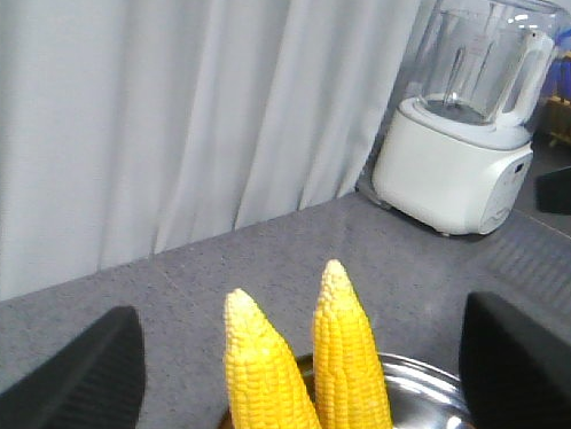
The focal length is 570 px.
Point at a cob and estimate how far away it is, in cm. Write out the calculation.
Position in the image: (352, 404)
Opposite edges: (315, 384), (382, 374)
Span in pixels = √((382 - 315)² + (384 - 374)²) = 68 px
Physical span ≈ 4.3 cm
Depth = focal length × physical span / span in pixels = 570 × 4.3 / 68 = 36.0 cm
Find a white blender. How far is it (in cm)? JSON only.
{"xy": [454, 160], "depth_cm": 84.0}
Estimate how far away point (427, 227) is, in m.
0.928
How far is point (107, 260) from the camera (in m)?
0.651
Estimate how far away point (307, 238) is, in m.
0.816
